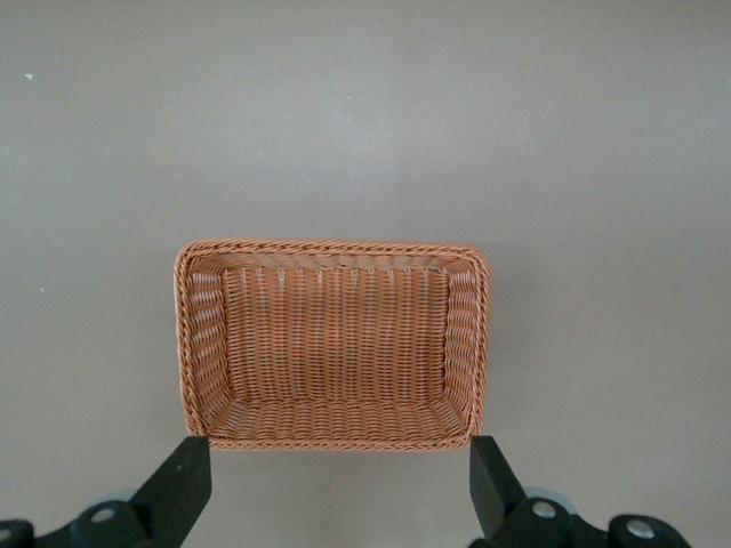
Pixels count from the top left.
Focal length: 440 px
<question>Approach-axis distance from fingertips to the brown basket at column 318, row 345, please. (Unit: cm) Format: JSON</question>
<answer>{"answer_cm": 38.4}</answer>
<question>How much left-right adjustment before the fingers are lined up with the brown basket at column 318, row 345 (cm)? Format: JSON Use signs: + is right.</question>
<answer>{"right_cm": -5.4}</answer>
